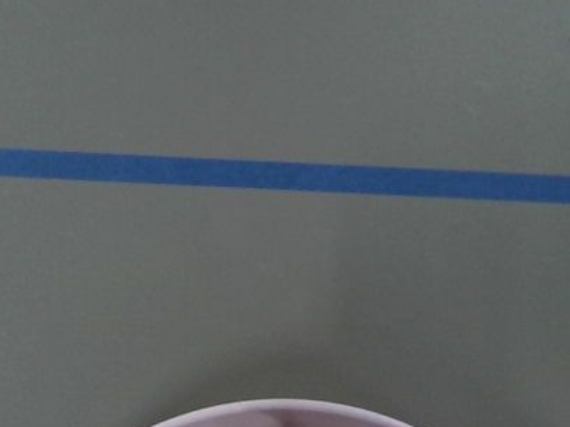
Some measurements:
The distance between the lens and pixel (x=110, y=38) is 21.9cm.
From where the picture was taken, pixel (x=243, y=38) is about 22.2cm away.
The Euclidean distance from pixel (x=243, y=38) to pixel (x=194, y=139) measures 3.8cm.
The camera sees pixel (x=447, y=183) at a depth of 22.0cm.
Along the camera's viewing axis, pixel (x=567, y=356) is 21.4cm out.
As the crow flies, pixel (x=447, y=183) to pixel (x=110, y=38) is 12.2cm.
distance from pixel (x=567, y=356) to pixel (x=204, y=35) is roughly 15.8cm
